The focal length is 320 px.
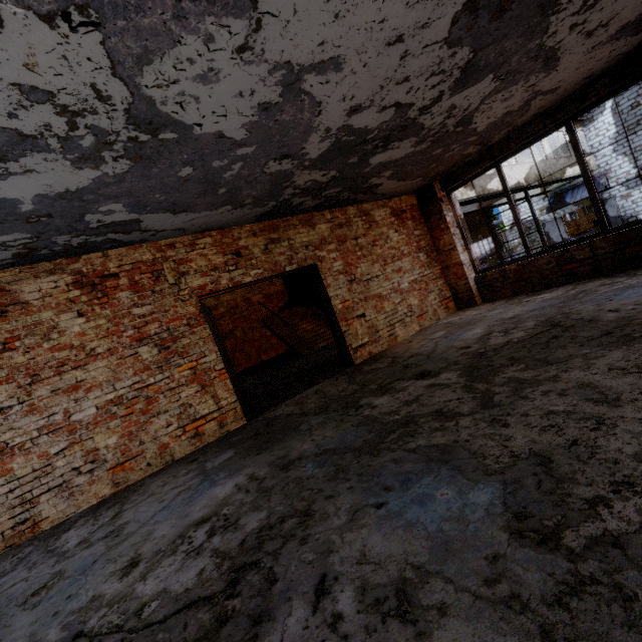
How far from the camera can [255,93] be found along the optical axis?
8.95ft

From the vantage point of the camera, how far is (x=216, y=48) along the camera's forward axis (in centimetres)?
218

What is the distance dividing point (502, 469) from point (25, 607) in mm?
3568

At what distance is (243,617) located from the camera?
1.60 meters

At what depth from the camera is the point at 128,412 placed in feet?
14.7

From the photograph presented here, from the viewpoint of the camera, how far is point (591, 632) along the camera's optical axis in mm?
1043

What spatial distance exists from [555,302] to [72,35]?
21.4 feet

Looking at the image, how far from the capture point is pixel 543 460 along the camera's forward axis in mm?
1880

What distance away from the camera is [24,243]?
3.66 m

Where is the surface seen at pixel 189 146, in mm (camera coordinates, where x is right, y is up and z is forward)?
(-1268, 1673, 3086)

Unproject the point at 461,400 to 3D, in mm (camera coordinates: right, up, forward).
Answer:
(1345, -761, 3062)

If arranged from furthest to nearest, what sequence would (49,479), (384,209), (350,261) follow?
(384,209), (350,261), (49,479)

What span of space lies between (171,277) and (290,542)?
425cm

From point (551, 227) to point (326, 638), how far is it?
27.7 meters

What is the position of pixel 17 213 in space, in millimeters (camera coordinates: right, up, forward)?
(-2923, 1039, 3092)

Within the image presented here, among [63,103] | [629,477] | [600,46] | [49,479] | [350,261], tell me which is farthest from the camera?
[350,261]

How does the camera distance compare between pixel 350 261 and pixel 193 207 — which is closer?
pixel 193 207

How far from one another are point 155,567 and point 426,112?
18.1 ft

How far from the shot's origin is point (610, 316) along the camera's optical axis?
12.4 ft

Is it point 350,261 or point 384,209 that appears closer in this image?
point 350,261

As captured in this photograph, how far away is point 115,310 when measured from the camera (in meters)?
4.59

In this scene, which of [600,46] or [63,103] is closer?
[63,103]

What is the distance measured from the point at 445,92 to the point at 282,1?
2666 millimetres
